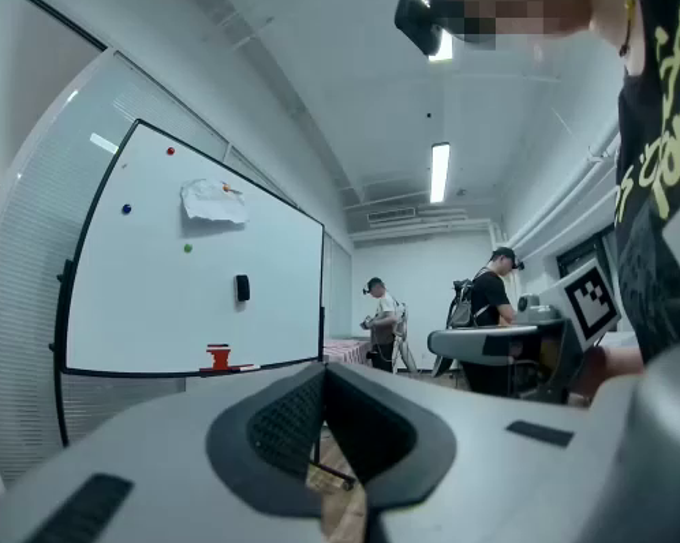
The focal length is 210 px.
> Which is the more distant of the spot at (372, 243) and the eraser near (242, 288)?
spot at (372, 243)
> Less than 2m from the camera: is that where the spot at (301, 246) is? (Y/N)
Y
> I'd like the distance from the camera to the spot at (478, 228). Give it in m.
3.79
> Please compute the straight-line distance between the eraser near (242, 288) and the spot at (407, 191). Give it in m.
3.98
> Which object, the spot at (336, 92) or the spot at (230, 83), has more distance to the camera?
spot at (336, 92)
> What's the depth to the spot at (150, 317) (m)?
0.50
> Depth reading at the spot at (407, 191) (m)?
3.93
